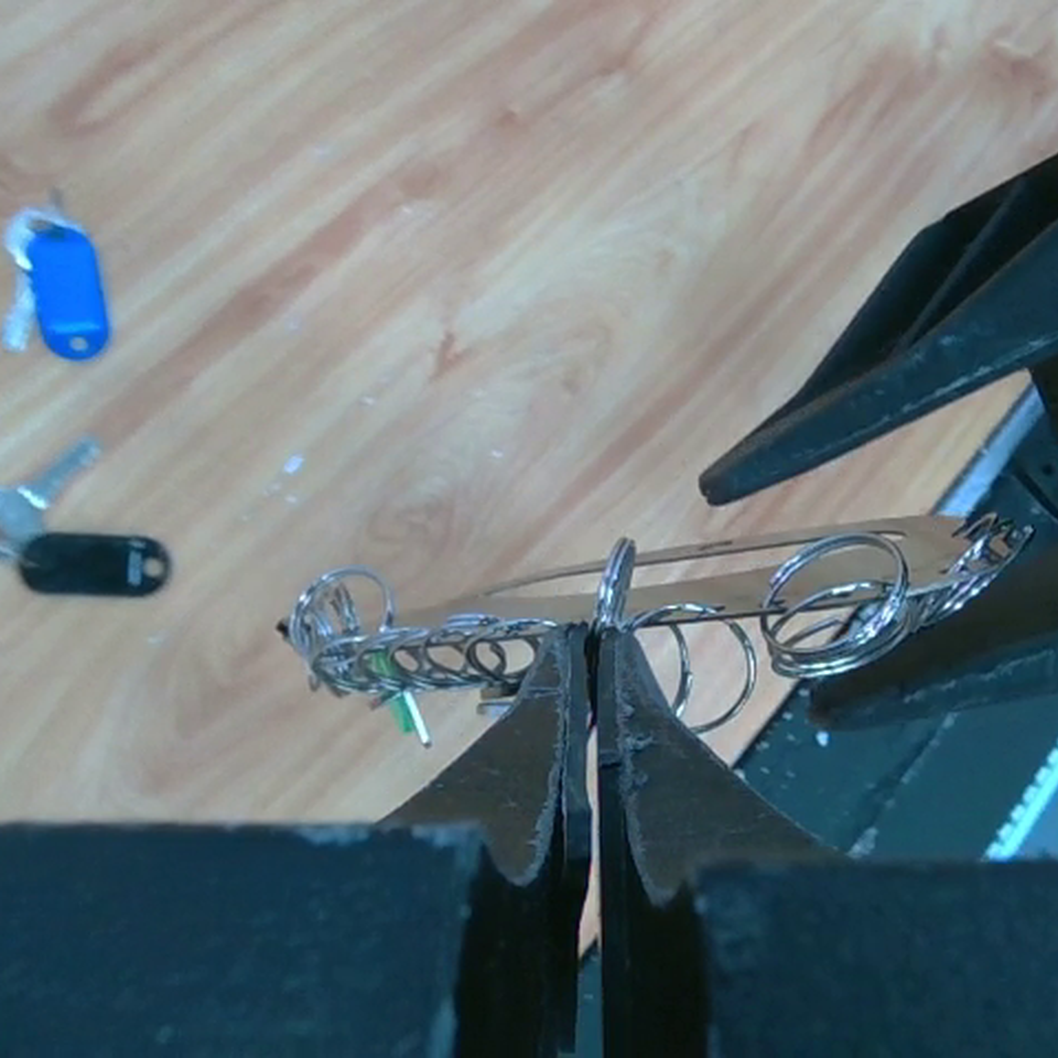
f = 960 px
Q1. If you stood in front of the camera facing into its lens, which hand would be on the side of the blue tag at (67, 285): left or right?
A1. right

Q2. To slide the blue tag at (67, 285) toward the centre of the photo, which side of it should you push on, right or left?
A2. left

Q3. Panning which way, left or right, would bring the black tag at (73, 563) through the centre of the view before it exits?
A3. left

